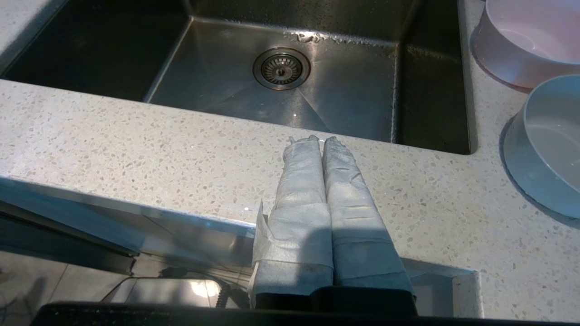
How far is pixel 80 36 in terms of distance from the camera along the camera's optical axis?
39.1 centimetres

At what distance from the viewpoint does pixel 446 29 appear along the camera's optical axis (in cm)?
34.7

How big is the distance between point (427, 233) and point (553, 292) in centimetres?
8.6

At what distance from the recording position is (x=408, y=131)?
16.66 inches

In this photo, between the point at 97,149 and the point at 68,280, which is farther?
the point at 68,280

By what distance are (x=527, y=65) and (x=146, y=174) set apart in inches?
13.25

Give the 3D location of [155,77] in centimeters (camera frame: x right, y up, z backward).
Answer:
(-25.6, 16.2, -54.4)

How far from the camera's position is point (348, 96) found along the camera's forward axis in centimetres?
51.2

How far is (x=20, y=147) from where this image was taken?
249 mm

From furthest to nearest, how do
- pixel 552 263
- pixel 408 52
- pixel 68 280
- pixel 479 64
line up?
pixel 68 280
pixel 408 52
pixel 479 64
pixel 552 263

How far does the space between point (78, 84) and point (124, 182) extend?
10.40 inches

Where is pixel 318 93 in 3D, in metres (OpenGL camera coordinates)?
(0.047, 0.126, -0.519)

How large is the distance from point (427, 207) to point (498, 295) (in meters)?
0.071

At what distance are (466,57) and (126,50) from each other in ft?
1.595

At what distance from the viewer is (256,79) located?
539 millimetres

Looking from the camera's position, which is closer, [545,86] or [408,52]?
[545,86]

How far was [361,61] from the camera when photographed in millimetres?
544

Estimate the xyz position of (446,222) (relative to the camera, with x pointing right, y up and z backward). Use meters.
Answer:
(0.116, -0.044, -0.218)

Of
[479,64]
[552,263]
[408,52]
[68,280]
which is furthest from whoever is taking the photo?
[68,280]

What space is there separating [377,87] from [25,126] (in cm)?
47.9

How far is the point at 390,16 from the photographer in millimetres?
511

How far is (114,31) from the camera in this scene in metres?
0.442

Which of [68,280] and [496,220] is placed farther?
[68,280]
